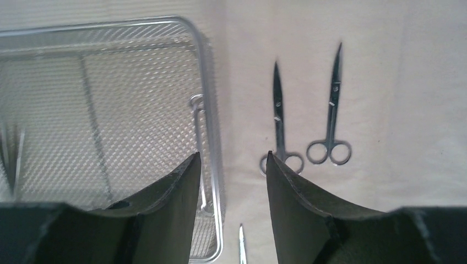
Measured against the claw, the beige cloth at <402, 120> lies right.
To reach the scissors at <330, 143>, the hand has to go right.
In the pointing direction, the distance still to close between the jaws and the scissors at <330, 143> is 83 millimetres.
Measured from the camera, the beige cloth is 261 millimetres away.
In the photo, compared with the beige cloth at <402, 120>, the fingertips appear lower.
